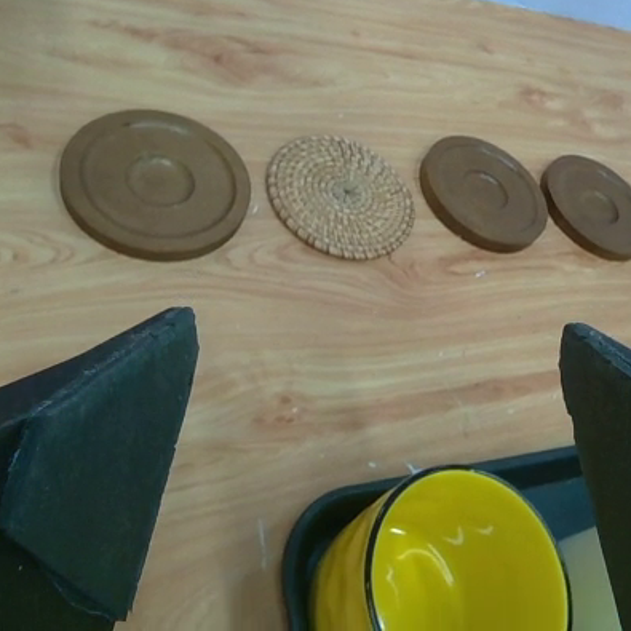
Q1. Determine the physical width of the tan woven coaster @ 339,195. Round it.
A1. 11 centimetres

Q2. Does the brown coaster @ 154,184 fit in 5 centimetres of space side to side?
A2. No

Q3. How far apart are the yellow cup @ 452,551 and the brown coaster @ 154,184 in real space, point to point? Round it.
A3. 26 centimetres

